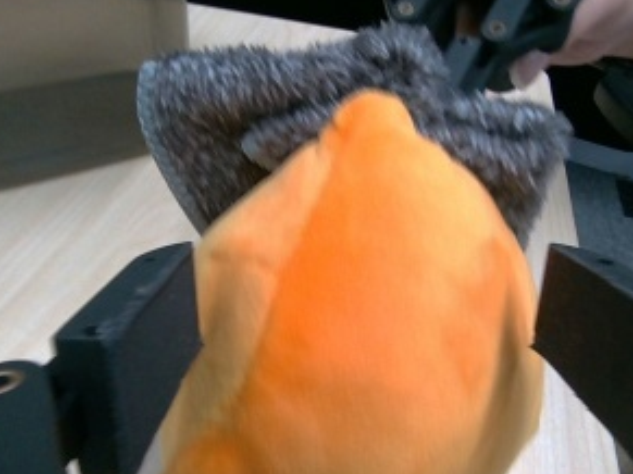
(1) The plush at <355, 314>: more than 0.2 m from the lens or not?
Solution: No.
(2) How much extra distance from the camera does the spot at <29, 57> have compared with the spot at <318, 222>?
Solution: Around 0.13 m.
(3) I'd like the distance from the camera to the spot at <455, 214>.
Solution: Around 0.11 m.
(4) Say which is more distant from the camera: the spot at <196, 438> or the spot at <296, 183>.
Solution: The spot at <296, 183>.
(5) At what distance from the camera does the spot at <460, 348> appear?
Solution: Around 0.10 m.
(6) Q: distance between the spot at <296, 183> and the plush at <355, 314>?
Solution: Around 0.03 m.
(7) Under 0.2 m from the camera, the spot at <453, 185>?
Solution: Yes.
